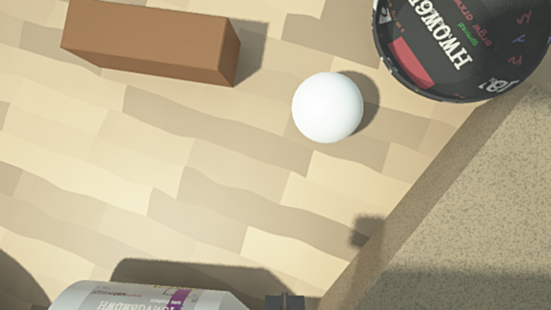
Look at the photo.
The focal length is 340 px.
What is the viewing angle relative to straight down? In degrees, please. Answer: 6°
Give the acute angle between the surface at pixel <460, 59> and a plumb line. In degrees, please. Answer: 90°
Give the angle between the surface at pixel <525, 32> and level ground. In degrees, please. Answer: 55°
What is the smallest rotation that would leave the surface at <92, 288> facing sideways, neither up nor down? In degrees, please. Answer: 11°
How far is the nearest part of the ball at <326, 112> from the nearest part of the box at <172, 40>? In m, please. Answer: 0.041m
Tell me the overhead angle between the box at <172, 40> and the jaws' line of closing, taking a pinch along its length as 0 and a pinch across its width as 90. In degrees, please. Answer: 10°
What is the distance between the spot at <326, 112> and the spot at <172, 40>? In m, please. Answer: 0.092m
